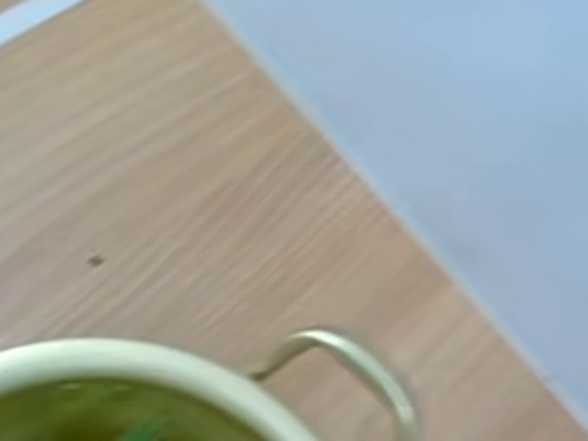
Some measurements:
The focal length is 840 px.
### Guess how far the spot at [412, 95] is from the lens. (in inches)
12.8 inches.

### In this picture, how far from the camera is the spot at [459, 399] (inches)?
13.4 inches.

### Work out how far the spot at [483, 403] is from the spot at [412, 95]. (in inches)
5.1 inches.

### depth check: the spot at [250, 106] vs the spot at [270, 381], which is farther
The spot at [250, 106].

